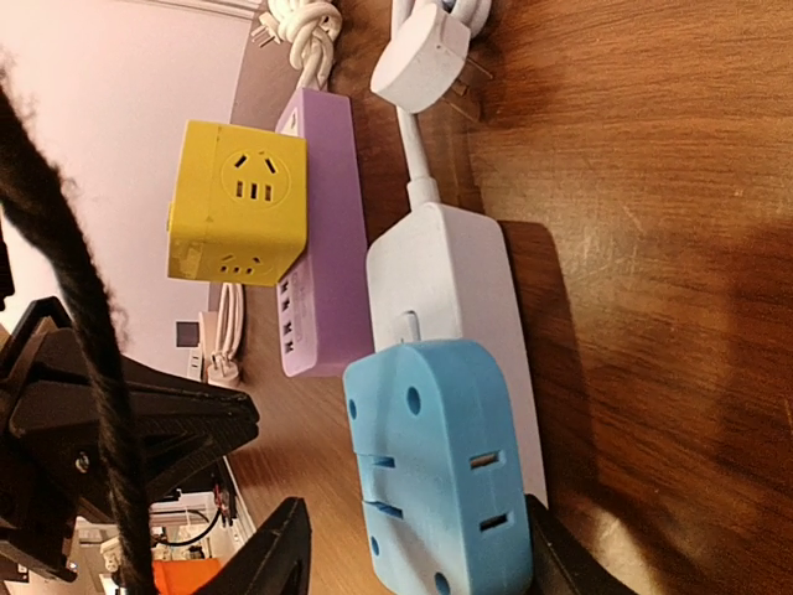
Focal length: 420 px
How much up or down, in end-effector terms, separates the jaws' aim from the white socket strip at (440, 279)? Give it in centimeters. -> 4.6 up
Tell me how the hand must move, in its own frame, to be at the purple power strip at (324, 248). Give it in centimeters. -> 3.7 left, then 3.1 up, then 11.7 forward
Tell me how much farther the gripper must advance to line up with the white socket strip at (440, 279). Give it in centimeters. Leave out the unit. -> 4.1
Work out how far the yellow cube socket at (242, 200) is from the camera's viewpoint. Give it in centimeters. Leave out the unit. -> 16.3
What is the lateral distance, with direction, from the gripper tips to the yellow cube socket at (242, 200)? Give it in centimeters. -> 6.8 left
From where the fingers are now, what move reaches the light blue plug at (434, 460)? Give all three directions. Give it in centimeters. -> 0.5 right, then 2.7 up, then 0.5 back
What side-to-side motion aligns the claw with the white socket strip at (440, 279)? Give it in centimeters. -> 0.8 right
